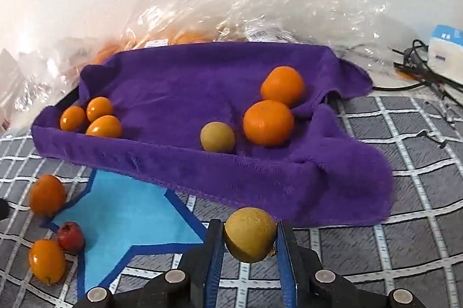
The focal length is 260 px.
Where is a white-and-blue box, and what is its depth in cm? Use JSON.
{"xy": [454, 54], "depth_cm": 25.7}
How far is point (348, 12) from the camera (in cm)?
32.6
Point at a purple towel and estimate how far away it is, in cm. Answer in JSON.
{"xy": [178, 86], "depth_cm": 30.5}
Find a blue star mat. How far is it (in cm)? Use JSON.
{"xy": [128, 216], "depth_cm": 17.7}
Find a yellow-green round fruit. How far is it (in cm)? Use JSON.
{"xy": [249, 239], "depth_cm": 10.6}
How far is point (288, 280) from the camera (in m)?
0.080
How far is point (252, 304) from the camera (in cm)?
12.6
